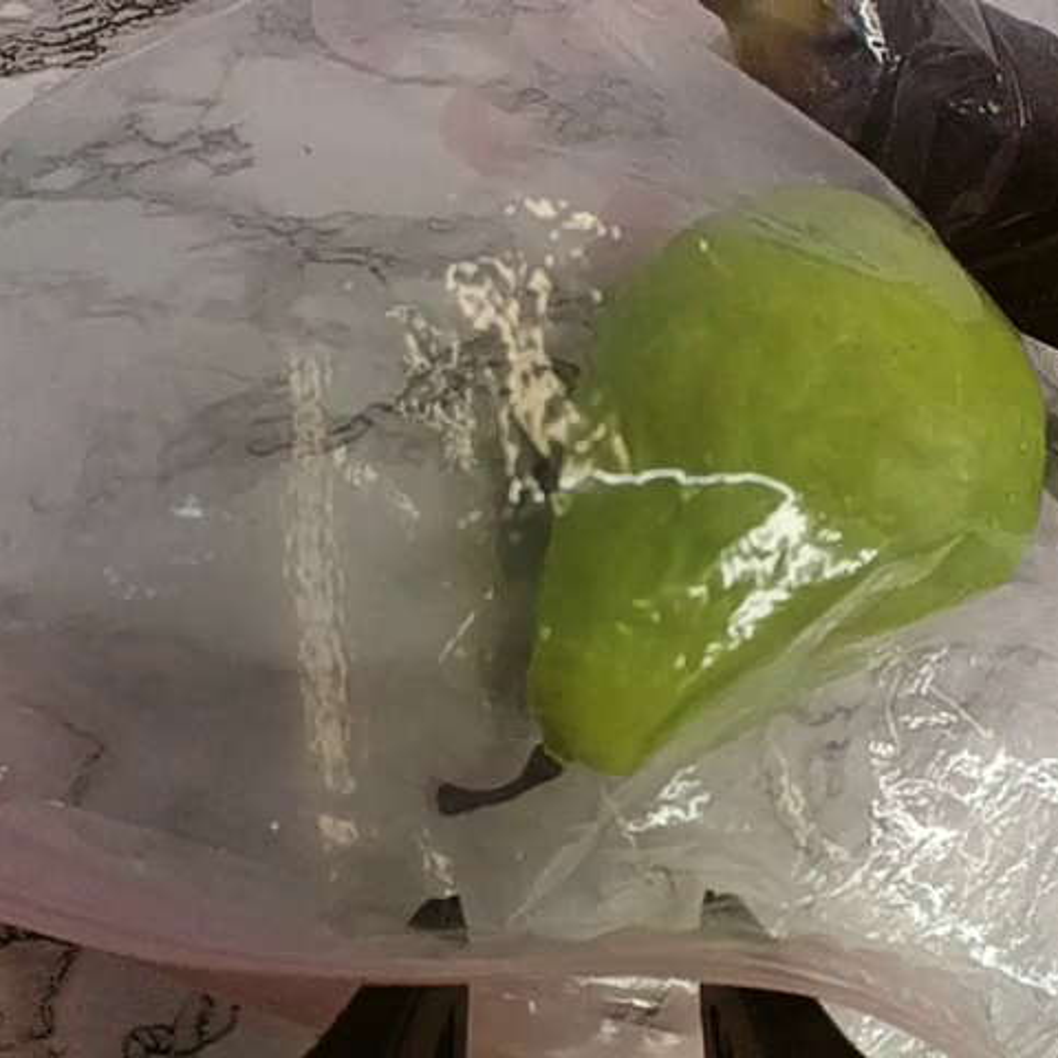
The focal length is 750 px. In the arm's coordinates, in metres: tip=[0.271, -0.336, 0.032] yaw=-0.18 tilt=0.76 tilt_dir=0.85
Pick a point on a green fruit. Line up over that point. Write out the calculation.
Green fruit: at (814, 391)
Spot straight below the gripper: (520, 894)
Gap right in the image ≈ 0.021 m
Gap up in the image ≈ 0.070 m
Image right, in the arm's axes = (cos(yaw), sin(yaw)) = (cos(-0.18), sin(-0.18)) = (0.984, -0.179)
Image up, in the arm's axes = (-sin(yaw), cos(yaw)) = (0.179, 0.984)
Move = gap right * image right + gap up * image up = 0.021 * (0.984, -0.179) + 0.070 * (0.179, 0.984) = (0.033, 0.065) m
Goal = tip + move = (0.271, -0.336) + (0.033, 0.065) = (0.304, -0.271) m
Length of the move = sqrt(0.033^2 + 0.065^2) = 0.073 m
Already lined up (within 0.02 m)? 0.073 >= 0.02, so no
